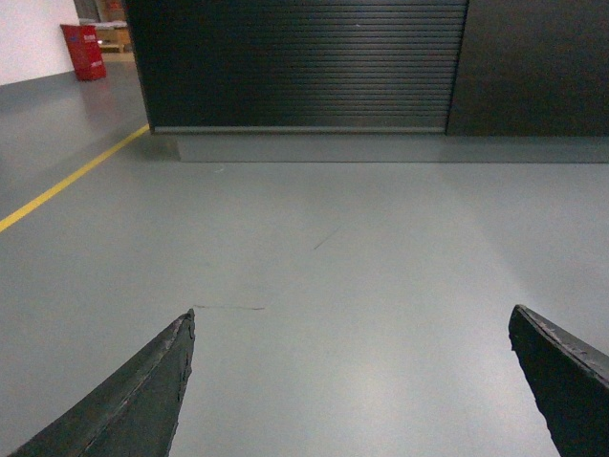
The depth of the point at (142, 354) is 8.3cm.
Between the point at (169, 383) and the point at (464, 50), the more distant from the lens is the point at (464, 50).
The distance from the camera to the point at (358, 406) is 73.5cm.
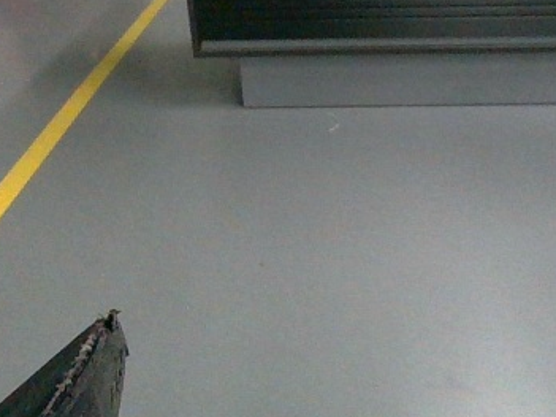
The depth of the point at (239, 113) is 157.4cm.
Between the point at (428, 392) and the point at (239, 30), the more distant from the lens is the point at (239, 30).
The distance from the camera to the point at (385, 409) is 81.0cm.
